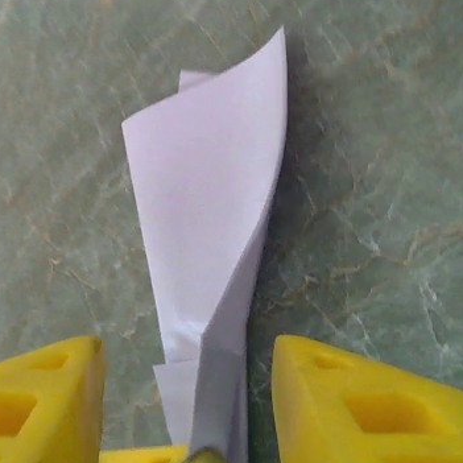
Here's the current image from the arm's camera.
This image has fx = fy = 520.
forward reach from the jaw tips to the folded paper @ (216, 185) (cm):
10
